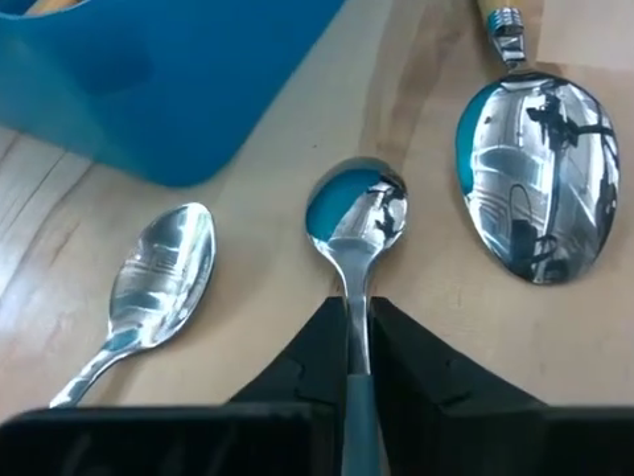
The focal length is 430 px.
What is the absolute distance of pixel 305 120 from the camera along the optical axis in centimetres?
14.6

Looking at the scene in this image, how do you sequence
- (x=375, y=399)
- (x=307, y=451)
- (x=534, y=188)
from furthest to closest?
(x=534, y=188), (x=375, y=399), (x=307, y=451)

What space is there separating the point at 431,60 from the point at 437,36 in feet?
0.041

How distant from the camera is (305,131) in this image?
5.67 inches

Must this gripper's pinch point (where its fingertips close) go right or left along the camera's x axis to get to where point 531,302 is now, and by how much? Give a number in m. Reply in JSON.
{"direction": "right", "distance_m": 0.044}

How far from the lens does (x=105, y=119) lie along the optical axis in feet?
0.339

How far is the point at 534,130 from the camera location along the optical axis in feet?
0.383

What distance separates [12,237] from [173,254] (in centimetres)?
6.8

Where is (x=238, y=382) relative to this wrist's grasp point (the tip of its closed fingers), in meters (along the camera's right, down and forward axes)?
(-0.031, 0.017, 0.000)

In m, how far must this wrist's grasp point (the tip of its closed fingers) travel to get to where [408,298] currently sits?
0.015

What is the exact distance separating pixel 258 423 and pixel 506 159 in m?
0.106

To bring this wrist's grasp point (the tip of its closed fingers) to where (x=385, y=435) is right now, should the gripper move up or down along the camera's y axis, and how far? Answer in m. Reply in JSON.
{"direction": "down", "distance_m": 0.019}

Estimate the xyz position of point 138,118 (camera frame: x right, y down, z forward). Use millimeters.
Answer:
(-44, -29, 105)

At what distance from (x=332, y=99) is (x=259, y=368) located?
0.303ft

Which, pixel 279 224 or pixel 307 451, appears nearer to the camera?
pixel 307 451

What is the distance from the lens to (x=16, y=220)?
0.475ft

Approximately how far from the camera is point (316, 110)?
0.148 metres

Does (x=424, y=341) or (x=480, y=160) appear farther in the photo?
(x=480, y=160)

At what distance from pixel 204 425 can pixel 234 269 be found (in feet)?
0.301

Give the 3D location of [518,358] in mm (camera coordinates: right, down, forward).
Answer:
(49, 29, 103)

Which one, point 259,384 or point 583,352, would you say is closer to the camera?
point 259,384

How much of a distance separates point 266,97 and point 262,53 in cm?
1.7

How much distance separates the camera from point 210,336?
0.381 feet

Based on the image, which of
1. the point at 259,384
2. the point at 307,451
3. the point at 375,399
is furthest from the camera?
the point at 375,399

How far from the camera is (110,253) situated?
0.133 m

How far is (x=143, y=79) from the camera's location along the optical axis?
95mm

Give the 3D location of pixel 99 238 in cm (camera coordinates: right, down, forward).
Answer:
(-7.0, 0.0, 13.6)
